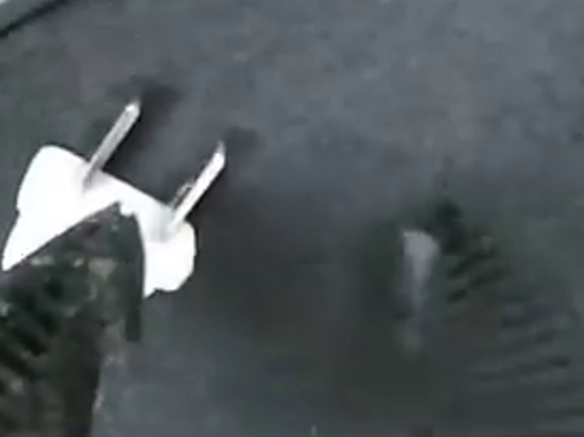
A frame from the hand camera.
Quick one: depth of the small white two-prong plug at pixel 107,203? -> 130mm.
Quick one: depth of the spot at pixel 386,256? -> 136mm.
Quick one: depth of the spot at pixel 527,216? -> 134mm.
